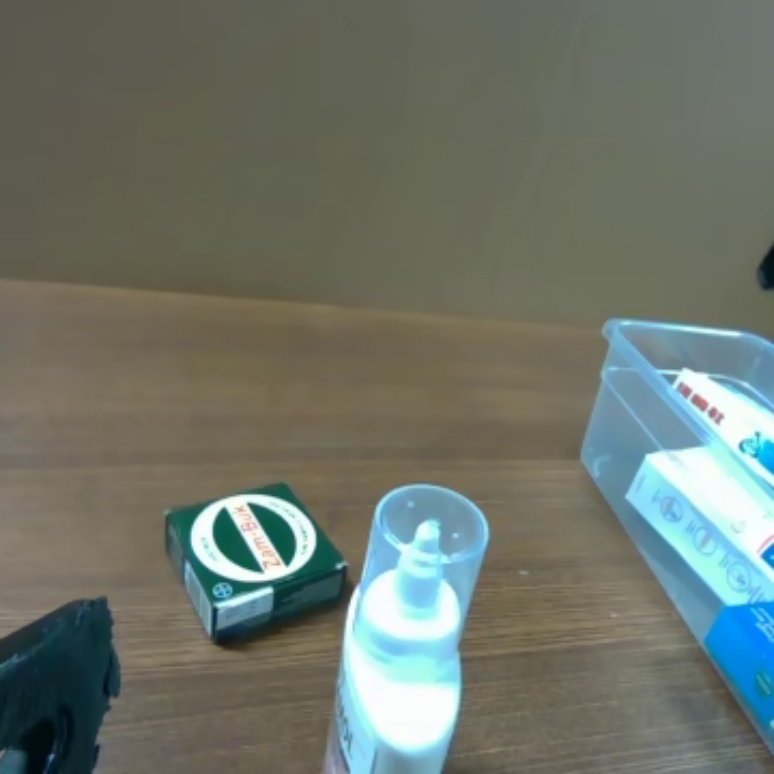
Relative to the bottle, the green box at (261, 566) is on the left in the image.
depth from camera, the bottle vs the green box at (261, 566): closer
